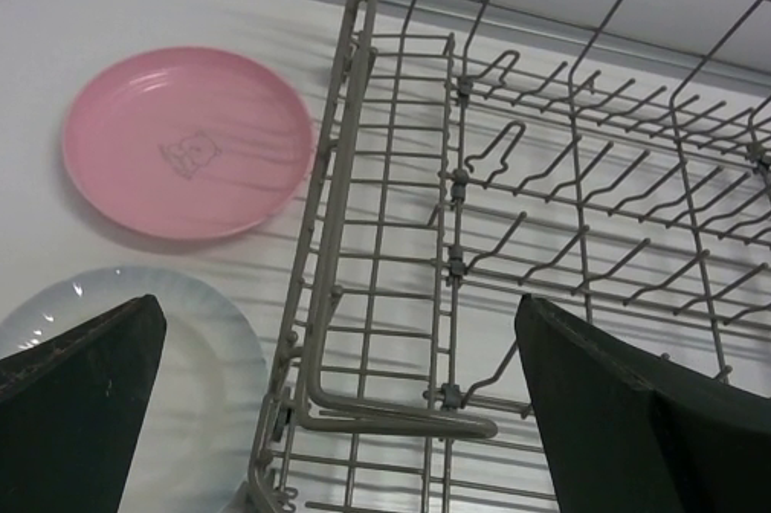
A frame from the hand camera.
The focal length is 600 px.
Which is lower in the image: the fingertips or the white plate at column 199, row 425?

In the image, the white plate at column 199, row 425 appears lower than the fingertips.

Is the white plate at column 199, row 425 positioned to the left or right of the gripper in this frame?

To reach the white plate at column 199, row 425, the hand has to go left.

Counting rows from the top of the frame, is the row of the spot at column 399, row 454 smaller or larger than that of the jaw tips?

The row number is larger for the spot at column 399, row 454.

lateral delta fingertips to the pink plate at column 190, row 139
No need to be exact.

The lateral offset of the pink plate at column 190, row 139 from the gripper fingertips is 14 centimetres left.

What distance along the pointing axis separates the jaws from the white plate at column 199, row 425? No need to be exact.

The forward distance from the fingertips along the tool axis to the white plate at column 199, row 425 is 7 centimetres.

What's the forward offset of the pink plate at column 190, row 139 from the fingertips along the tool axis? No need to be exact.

Counting only the direction the gripper points, the pink plate at column 190, row 139 is ahead of the jaw tips by 31 centimetres.

